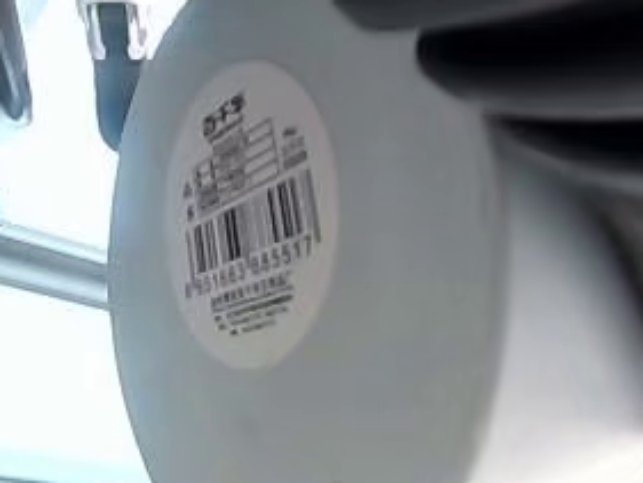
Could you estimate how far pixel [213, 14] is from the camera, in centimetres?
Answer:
The depth is 9.3 centimetres.
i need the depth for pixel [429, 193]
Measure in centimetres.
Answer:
7.3 centimetres, roughly.
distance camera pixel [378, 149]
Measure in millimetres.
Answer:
The camera is 76 millimetres from pixel [378, 149].
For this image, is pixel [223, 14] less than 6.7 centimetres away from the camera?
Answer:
No.
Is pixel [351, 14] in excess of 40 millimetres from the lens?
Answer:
Yes.
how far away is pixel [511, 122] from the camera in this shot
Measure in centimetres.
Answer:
The depth is 6.8 centimetres.
